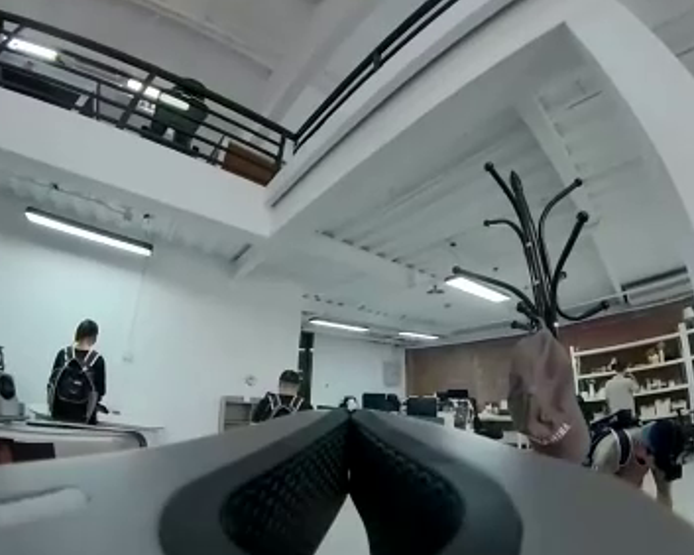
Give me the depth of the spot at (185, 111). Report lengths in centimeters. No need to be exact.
235 centimeters
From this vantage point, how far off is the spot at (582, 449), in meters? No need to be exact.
0.43 meters
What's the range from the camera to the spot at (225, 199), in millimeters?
2202 millimeters
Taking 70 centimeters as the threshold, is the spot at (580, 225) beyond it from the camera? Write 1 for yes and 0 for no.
0
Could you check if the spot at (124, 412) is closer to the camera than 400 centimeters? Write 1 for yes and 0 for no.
1
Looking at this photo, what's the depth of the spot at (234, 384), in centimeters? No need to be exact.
306 centimeters
